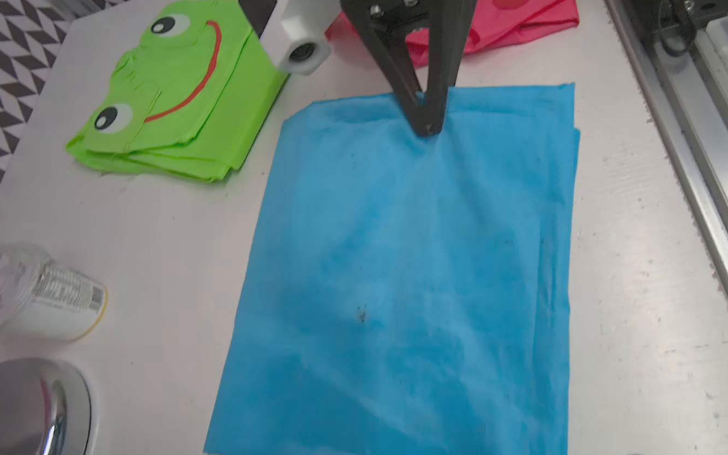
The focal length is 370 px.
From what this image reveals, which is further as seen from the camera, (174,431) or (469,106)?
(174,431)

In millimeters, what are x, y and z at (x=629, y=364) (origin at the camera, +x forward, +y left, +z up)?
(185, -156, -75)

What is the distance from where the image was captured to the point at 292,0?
9.28 inches

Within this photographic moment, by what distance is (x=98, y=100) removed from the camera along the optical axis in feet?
1.814

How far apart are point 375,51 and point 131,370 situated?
11.92 inches

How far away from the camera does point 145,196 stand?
1.403 ft

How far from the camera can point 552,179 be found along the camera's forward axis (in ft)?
0.686

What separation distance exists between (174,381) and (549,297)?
28.6cm

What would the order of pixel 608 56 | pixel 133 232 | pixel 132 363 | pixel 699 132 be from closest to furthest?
pixel 699 132
pixel 608 56
pixel 132 363
pixel 133 232

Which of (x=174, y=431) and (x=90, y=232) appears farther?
(x=90, y=232)

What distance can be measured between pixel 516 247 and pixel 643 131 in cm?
14.1

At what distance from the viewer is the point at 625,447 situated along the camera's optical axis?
17.1 centimetres

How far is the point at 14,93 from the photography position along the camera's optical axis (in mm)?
599

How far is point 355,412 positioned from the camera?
22.5 cm

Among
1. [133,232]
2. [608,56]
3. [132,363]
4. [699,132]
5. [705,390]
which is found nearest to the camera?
[705,390]

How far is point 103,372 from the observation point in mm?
345

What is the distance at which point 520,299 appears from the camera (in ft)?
0.656

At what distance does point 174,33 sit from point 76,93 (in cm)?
18.2

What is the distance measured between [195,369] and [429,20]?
0.933ft

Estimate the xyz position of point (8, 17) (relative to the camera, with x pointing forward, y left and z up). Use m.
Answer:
(0.616, 0.456, 0.259)

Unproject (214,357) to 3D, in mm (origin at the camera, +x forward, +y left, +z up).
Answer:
(306, 110, -94)

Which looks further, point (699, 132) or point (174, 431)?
point (174, 431)

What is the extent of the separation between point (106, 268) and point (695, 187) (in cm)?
49.8
